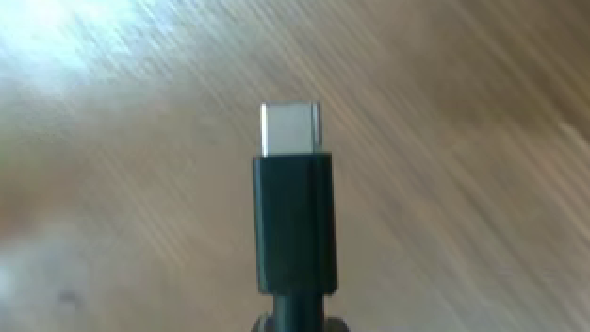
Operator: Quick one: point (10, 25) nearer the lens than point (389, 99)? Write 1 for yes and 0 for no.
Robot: 0
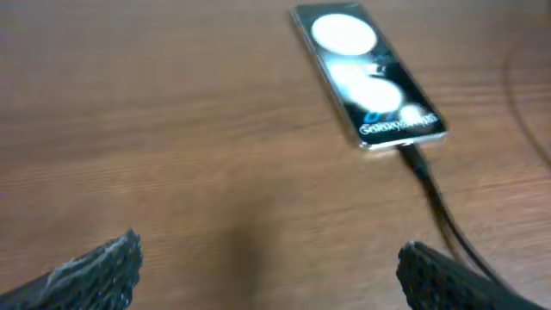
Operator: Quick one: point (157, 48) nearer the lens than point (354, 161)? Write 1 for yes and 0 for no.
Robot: 0
